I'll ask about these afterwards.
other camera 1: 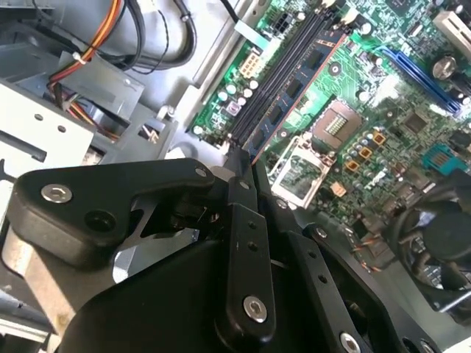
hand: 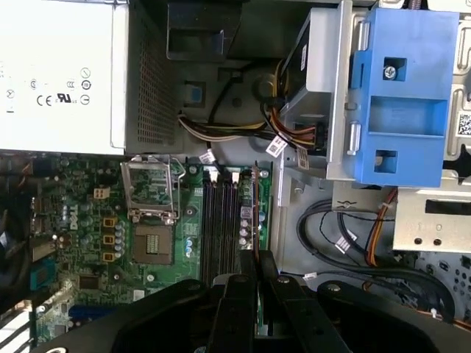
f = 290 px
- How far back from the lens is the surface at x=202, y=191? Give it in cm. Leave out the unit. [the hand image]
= 29.6
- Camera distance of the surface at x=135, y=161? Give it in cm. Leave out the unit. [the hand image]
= 26.9
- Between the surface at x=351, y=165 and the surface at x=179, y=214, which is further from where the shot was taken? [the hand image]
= surface at x=179, y=214
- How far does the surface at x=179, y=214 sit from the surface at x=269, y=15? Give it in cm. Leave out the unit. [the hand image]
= 19.9
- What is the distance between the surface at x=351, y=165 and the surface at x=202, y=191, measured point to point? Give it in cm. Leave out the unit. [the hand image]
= 17.6
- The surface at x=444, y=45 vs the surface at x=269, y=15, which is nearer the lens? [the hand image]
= surface at x=444, y=45
